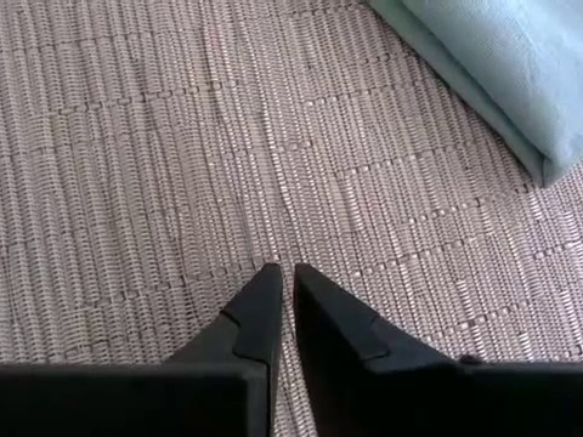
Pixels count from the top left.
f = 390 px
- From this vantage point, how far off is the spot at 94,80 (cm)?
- roughly 11.2 centimeters
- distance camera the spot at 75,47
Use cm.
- roughly 11.2 centimeters
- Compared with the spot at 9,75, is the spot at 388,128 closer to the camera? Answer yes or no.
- no
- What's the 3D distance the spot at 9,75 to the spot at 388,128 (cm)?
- roughly 11.6 centimeters
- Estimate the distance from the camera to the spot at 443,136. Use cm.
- roughly 13.8 centimeters
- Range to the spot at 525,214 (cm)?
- roughly 14.1 centimeters
